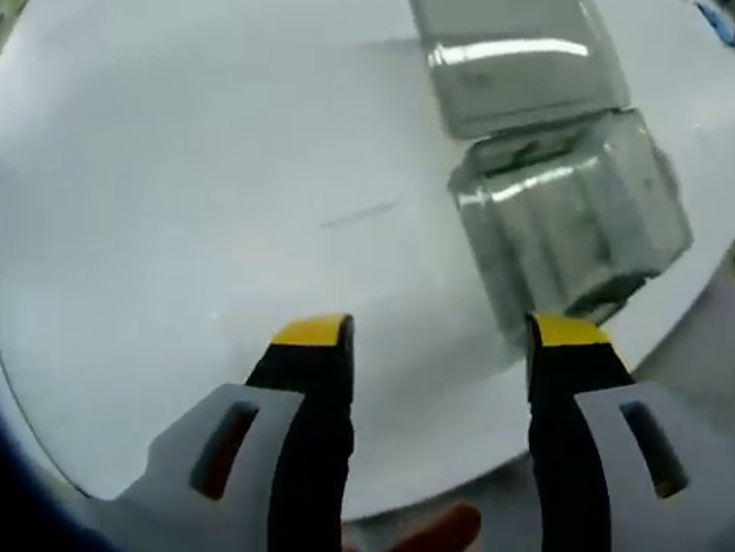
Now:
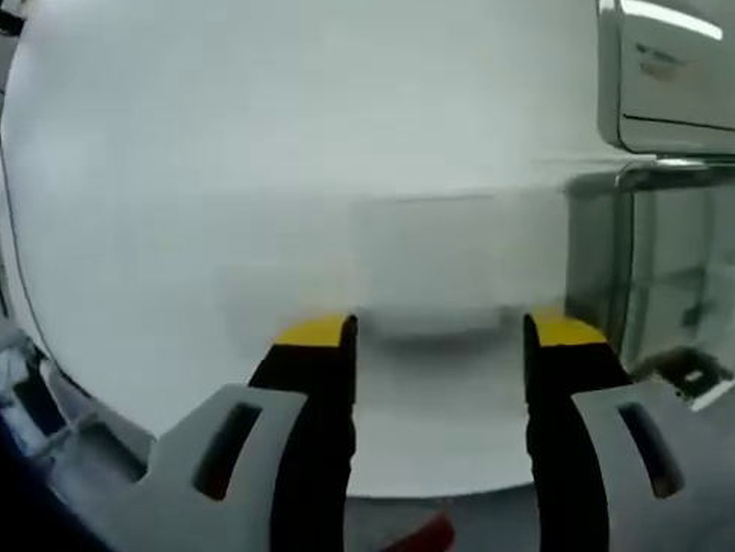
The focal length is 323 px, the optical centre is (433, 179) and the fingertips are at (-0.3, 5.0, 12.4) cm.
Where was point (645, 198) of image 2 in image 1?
[514, 174]
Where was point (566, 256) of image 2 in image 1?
[466, 233]
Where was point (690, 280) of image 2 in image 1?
[584, 225]
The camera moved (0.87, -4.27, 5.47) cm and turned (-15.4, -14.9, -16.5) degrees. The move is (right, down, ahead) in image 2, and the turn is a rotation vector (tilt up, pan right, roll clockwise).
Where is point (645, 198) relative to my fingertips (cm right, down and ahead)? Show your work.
Match in image 1: (514, 174)
Lens distortion: significant, but it mostly cancels in the depth
With the camera's turn undone = (514, 174) rotated by (15.4, 14.9, 16.5) degrees = (627, 120)
Shift in y = 120 - 198 = -78 px
Pixels from centre = 120 - 179 = -59 px
Depth = (focal length * move down - pixels from centre * move ahead) / shift = (323 * (-4.27) - (-59) * 5.47) / (-78) = (-1379.21 - (-322.73)) / (-78) = -1056.48 / (-78) = 13.5 cm
Right of the camera ~ 10.5 cm
Down from the camera ~ 1.0 cm
From the fingertips = (right, down, depth) - fingertips = (10.5, 1.0, 13.5) - (-0.3, 5.0, 12.4) = (10.8, -4.0, 1.1) cm
Between the fingers? no
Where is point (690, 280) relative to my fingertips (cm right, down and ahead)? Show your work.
Match in image 1: (584, 225)
Lens distortion: too large to triangulate
Estimated depth ~ 13.7 cm
Right of the camera ~ 15.0 cm
Down from the camera ~ 6.0 cm
From the fingertips = (right, down, depth) - fingertips = (15.0, 6.0, 13.7) - (-0.3, 5.0, 12.4) = (15.3, 1.0, 1.3) cm
Between the fingers? no
